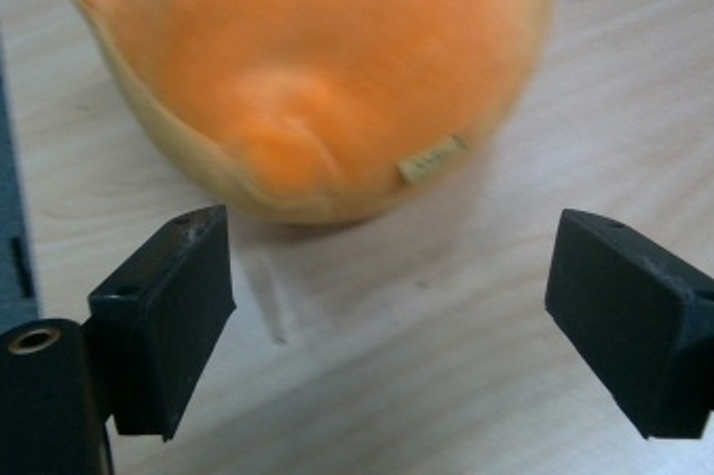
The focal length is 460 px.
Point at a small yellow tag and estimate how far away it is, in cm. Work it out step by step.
Position in the image: (419, 167)
Opposite edges: (403, 176), (463, 145)
Size in pixels = √((463 − 403)² + (176 − 145)²) = 68 px
Actual size ≈ 2.1 cm
Depth = focal length × actual size ÷ size in pixels = 460 × 2.1 ÷ 68 = 14.2 cm
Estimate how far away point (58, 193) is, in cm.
20.0
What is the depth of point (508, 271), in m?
0.167
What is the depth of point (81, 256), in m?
0.185
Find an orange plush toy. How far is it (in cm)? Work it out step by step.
Position in the image: (320, 81)
Opposite edges: (125, 96), (518, 96)
Size in pixels = 518 − 125 = 393 px
Actual size ≈ 11.9 cm
Depth = focal length × actual size ÷ size in pixels = 460 × 11.9 ÷ 393 = 13.9 cm
